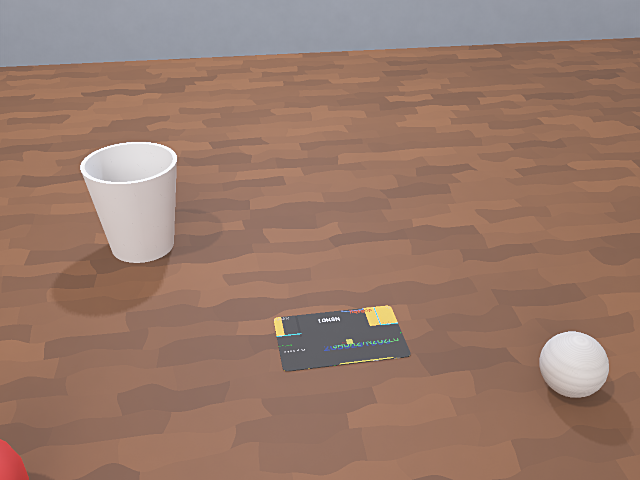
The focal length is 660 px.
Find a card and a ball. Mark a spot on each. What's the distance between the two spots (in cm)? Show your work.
Card: at (339, 338), depth ≈ 44.9 cm
Ball: at (574, 364), depth ≈ 38.4 cm
Difference in the image plane ≈ 13.6 cm
Depth difference = 44.9 - 38.4 = 6.5 cm
Total distance = sqrt(difference in the image plane^2 + depth difference^2) = sqrt(13.6^2 + 6.5^2) = 15.1 cm
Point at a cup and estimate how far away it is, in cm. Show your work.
Location: (134, 204)
Opposite edges: (128, 143), (128, 261)
Apparent size = 261 - 143 = 118 px
Physical size ≈ 9.5 cm
Depth = focal length * physical size / apparent size = 660 * 9.5 / 118 = 53.1 cm
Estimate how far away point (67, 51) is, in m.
3.35
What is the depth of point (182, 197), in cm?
61.1
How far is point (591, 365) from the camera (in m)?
0.38
